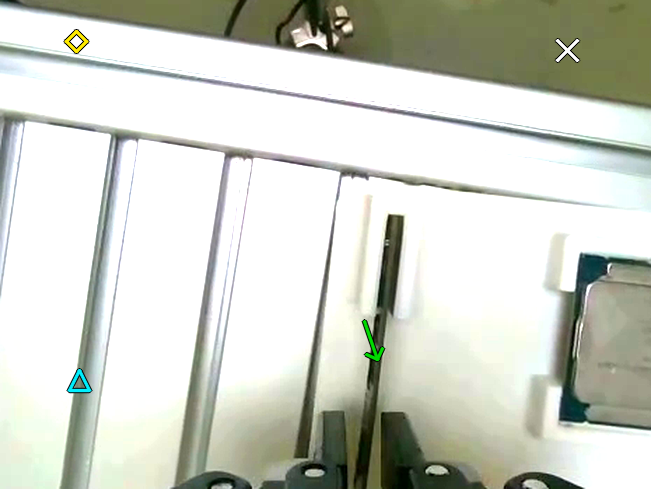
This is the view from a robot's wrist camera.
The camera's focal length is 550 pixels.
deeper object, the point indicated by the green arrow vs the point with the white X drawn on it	The point with the white X drawn on it.
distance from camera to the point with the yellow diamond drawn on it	18 cm.
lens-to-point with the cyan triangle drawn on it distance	19 cm.
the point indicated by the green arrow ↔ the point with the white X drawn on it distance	103 cm.
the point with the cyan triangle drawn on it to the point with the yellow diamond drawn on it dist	12 cm.
